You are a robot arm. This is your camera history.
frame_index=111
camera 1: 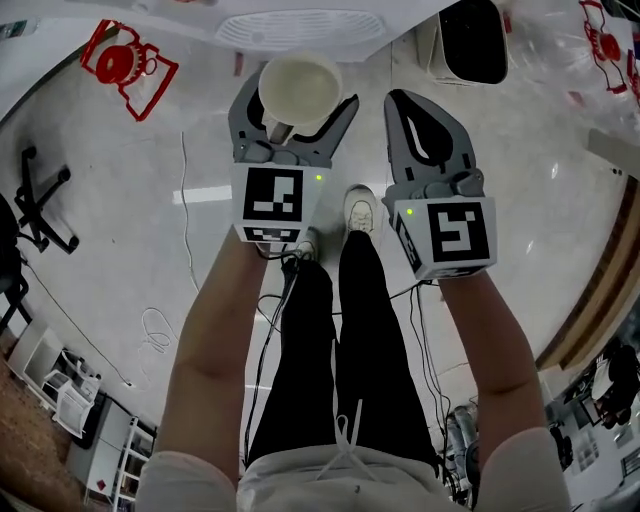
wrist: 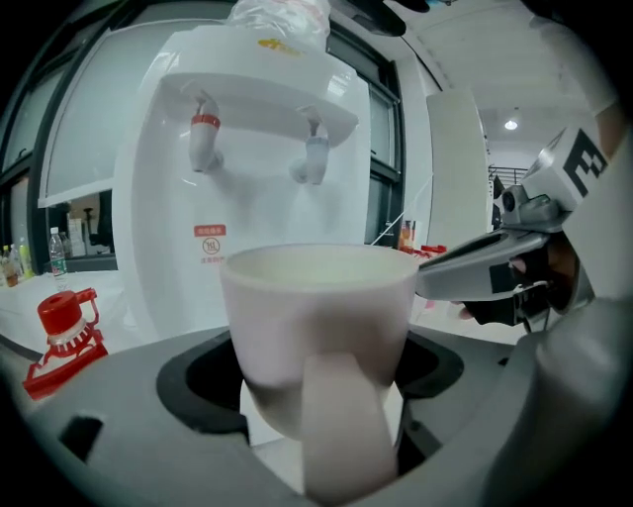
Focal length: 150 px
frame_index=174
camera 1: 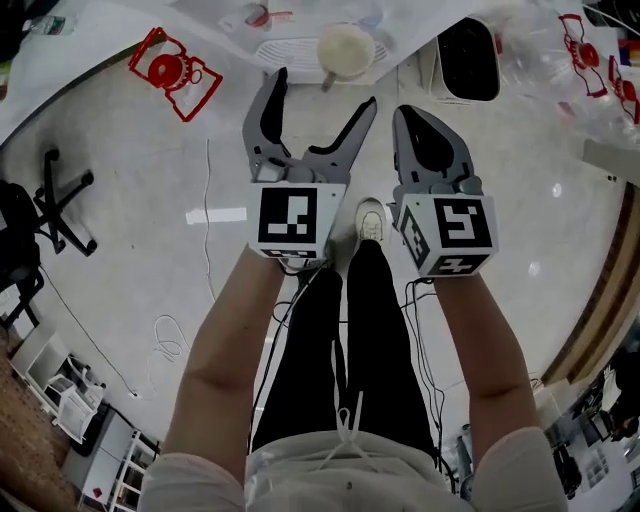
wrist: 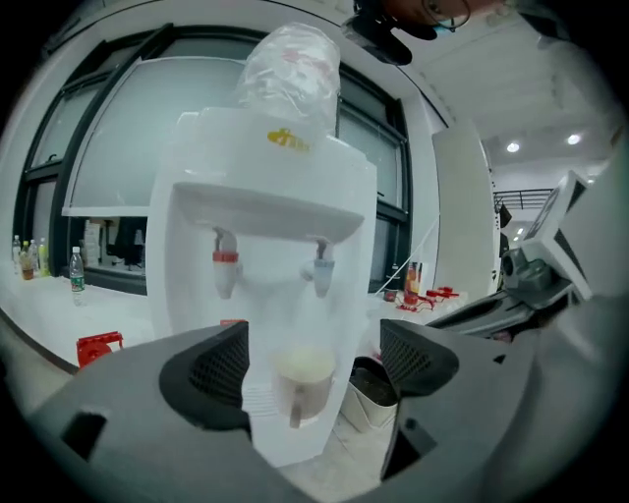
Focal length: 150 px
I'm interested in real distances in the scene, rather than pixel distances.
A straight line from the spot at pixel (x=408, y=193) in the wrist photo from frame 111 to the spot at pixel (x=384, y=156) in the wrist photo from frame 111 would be 38 cm long.
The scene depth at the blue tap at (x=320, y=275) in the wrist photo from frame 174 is 16 cm.
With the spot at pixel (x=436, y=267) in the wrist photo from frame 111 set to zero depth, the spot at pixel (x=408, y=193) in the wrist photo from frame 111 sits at 100 cm.
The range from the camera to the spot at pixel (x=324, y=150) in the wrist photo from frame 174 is 17 cm.
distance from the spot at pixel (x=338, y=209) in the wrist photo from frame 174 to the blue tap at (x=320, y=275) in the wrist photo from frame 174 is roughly 9 cm
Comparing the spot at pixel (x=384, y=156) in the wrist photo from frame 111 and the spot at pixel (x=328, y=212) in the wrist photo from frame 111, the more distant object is the spot at pixel (x=384, y=156) in the wrist photo from frame 111.
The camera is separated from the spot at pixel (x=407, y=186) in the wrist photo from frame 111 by 111 cm.
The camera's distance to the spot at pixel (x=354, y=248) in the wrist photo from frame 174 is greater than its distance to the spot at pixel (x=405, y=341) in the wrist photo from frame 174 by 16 cm.
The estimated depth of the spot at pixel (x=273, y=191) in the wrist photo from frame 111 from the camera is 16 cm.
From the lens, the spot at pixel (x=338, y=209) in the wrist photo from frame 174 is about 19 cm away.
